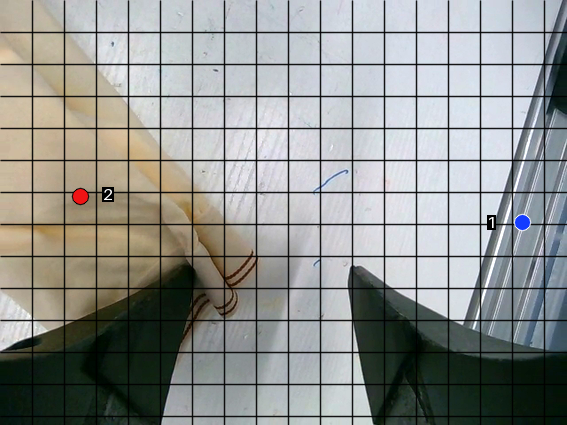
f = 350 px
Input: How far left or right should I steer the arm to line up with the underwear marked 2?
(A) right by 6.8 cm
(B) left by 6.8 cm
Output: B
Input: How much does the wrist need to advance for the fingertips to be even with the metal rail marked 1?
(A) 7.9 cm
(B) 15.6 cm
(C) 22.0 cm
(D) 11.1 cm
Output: A
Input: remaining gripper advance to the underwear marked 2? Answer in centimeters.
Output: 0.9 cm
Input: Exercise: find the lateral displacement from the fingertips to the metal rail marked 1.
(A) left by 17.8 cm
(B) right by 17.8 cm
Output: B
